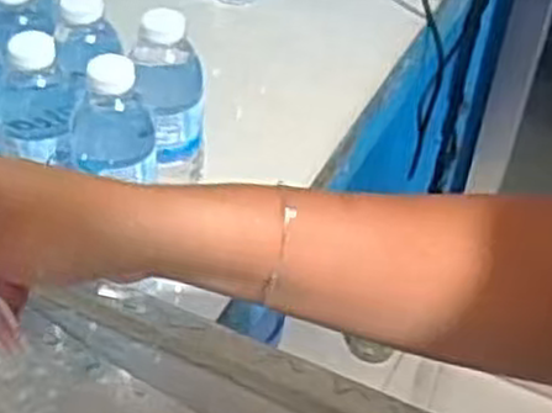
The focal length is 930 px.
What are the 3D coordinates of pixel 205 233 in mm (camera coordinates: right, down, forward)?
(-30, 11, 390)

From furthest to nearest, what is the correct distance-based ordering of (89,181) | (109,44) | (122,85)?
(109,44) → (122,85) → (89,181)

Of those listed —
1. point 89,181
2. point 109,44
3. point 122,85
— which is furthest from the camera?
point 109,44

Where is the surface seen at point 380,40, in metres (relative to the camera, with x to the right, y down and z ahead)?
(0.120, -0.194, 1.105)

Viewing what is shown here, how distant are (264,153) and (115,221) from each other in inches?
32.46

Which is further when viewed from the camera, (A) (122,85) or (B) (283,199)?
(A) (122,85)

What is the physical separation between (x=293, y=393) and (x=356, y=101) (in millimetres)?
612

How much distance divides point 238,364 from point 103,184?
0.267 meters

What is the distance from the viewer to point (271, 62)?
110.8 cm

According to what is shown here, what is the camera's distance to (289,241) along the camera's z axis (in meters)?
0.397

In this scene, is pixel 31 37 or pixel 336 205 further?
pixel 31 37

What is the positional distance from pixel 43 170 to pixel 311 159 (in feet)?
2.748

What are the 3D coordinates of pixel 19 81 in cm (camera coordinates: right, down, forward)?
(-18.1, -8.8, 63.8)

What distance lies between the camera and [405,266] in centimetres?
40.7

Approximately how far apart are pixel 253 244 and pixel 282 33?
2.360ft

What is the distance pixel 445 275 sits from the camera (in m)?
0.408

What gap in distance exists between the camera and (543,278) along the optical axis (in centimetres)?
40.9

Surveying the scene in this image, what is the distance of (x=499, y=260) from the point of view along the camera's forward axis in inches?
16.13

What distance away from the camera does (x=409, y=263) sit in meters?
0.407

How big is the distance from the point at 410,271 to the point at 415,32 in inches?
27.98

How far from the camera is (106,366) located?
0.614m

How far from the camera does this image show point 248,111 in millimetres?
1153
